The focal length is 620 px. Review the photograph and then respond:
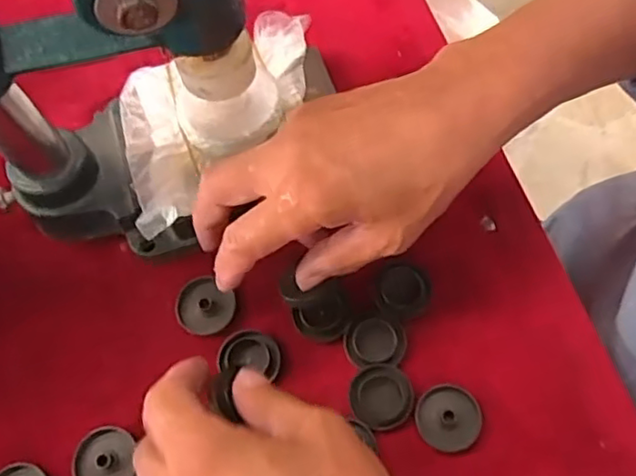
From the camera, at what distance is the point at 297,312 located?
341 millimetres

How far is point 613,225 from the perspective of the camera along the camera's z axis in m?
0.45

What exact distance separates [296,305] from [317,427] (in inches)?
4.07

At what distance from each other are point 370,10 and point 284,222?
22.6 cm

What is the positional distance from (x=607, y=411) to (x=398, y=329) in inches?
4.54

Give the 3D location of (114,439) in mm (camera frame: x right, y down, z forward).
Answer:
(-106, 105, 326)

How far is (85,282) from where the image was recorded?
0.37 m

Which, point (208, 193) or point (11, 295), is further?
point (11, 295)

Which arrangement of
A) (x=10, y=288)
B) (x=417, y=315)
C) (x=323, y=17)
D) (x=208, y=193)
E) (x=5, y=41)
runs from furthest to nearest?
(x=323, y=17)
(x=10, y=288)
(x=417, y=315)
(x=208, y=193)
(x=5, y=41)

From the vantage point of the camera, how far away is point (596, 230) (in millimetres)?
470

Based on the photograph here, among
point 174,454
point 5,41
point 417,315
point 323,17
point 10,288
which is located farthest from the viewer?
point 323,17

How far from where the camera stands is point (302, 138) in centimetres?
27.7

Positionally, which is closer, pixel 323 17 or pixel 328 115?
pixel 328 115

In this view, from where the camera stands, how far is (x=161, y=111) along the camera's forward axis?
37.5cm

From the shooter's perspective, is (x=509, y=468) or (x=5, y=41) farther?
(x=509, y=468)

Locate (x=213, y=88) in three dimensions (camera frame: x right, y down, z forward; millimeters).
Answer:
(-51, -73, 305)

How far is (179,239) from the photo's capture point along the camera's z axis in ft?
1.19

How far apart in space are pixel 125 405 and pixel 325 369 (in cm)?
10.9

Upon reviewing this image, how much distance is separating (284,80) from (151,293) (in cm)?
14.8

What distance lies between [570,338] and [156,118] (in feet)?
0.87

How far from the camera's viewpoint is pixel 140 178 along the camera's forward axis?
0.35 m

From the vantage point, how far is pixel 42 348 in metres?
0.36

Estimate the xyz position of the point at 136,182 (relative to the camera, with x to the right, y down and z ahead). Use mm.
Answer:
(-101, -31, 351)
